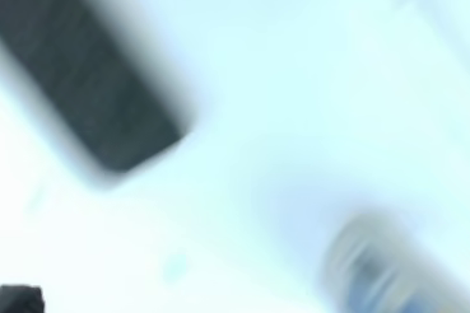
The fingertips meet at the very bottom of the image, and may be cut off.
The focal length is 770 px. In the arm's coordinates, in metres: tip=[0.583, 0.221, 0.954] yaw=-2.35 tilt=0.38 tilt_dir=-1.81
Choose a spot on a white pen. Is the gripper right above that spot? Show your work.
White pen: pixel (441, 69)
Where the gripper would land: (109, 85)
Offset right in the picture ≈ 0.156 m
Offset up in the picture ≈ -0.001 m
Picture right, in the arm's axes = (cos(yaw), sin(yaw)) = (cos(-2.35), sin(-2.35)) = (-0.703, -0.711)
Picture up, in the arm's axes = (-sin(yaw), cos(yaw)) = (0.711, -0.703)
Move = offset right * picture right + offset up * picture up = 0.156 * (-0.703, -0.711) + (-0.001) * (0.711, -0.703) = (-0.110, -0.110) m
New position = tip + move = (0.583, 0.221) + (-0.110, -0.110) = (0.473, 0.111) m
Length of the move = sqrt((-0.110)^2 + (-0.110)^2) = 0.156 m
Lined up (within 0.02 m)? 0.156 >= 0.02, so no
